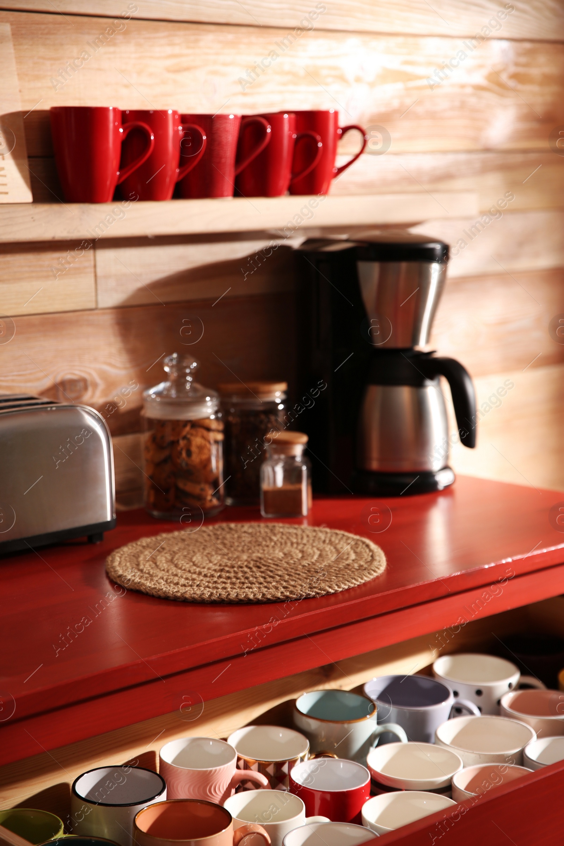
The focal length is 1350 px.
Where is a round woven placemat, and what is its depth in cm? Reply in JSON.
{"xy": [245, 563], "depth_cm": 159.1}
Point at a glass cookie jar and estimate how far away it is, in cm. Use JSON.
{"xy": [183, 444], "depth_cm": 175.1}
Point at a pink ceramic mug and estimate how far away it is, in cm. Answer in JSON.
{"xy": [203, 770], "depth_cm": 146.9}
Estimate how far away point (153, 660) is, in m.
1.376
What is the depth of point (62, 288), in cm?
175.5
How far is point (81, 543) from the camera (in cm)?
168.2
